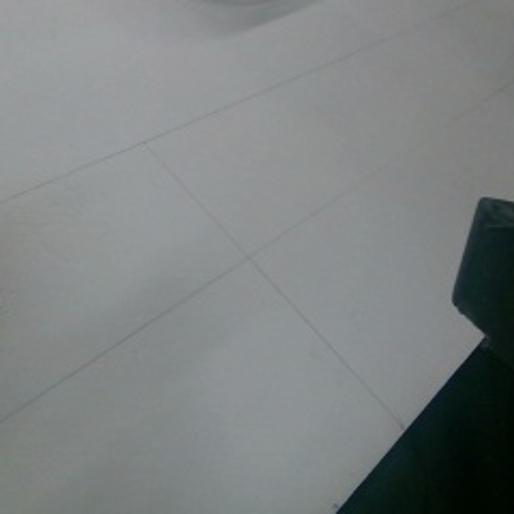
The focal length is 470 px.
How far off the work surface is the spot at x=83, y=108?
Approximately 0 millimeters.
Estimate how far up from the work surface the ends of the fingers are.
Approximately 109 millimeters.
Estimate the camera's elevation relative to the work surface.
Approximately 196 millimeters.
